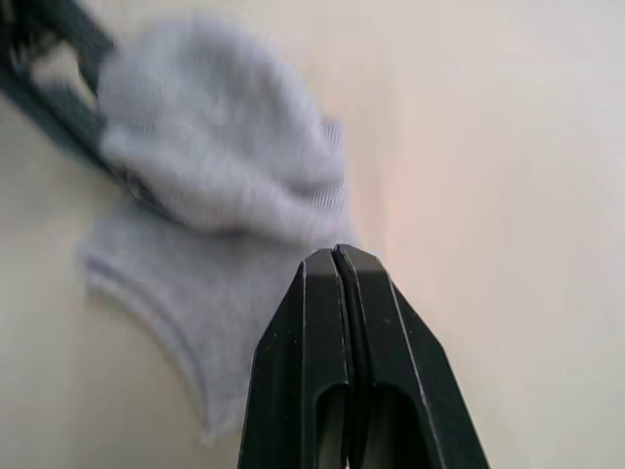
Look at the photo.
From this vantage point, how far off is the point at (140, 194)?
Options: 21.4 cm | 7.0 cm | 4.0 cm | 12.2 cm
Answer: 12.2 cm
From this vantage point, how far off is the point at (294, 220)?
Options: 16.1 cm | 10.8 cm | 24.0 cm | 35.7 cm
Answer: 10.8 cm
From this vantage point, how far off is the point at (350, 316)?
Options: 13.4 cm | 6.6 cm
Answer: 6.6 cm
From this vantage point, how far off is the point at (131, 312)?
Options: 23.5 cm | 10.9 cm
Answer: 10.9 cm
